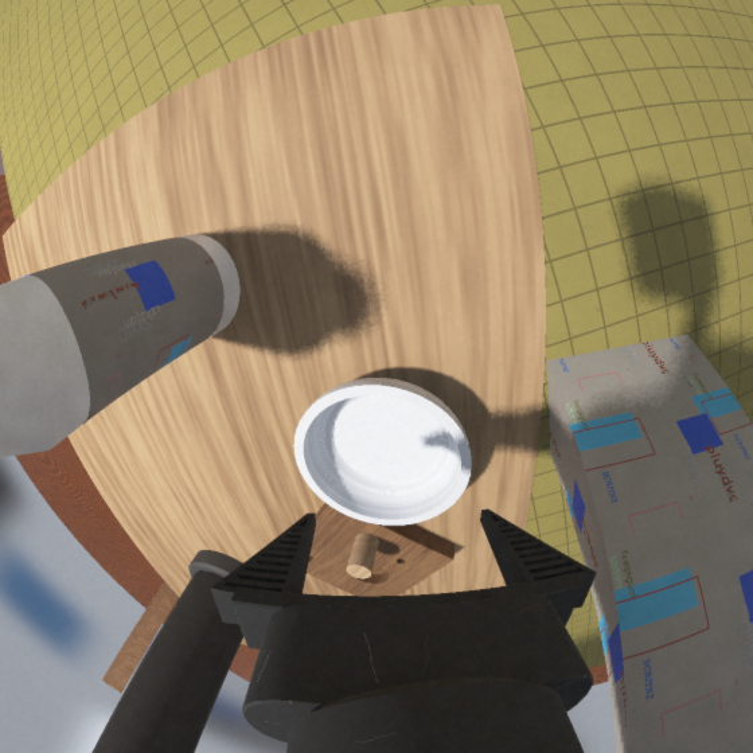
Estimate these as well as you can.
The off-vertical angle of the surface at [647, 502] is 17 degrees.
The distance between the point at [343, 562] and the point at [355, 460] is 9 centimeters.
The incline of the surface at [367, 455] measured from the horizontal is 0 degrees.
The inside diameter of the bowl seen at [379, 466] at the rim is 8 centimeters.
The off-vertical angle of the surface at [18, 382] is 25 degrees.
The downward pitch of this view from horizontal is 62 degrees.
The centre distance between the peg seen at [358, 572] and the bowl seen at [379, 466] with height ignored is 8 centimeters.
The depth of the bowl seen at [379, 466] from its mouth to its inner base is 2 centimeters.
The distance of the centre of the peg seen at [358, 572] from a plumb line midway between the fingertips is 9 centimeters.
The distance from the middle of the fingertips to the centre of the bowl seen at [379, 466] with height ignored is 2 centimeters.
